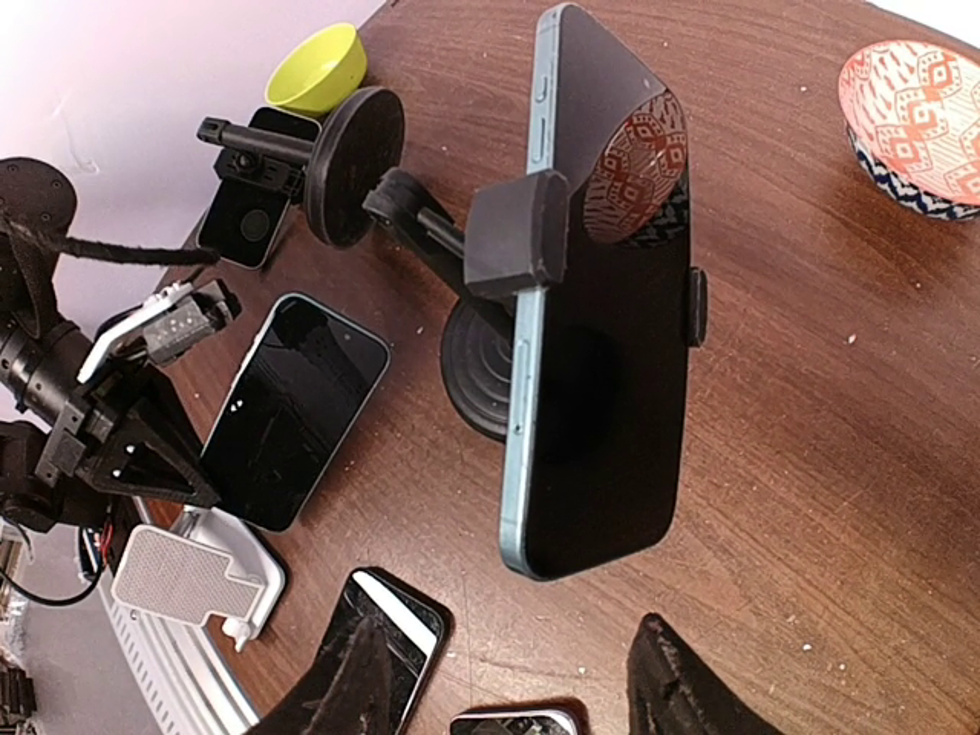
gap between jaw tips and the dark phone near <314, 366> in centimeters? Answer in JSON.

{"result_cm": 21.3}

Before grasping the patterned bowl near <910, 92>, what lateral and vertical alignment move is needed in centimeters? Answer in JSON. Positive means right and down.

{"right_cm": 24.4, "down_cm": -15.0}

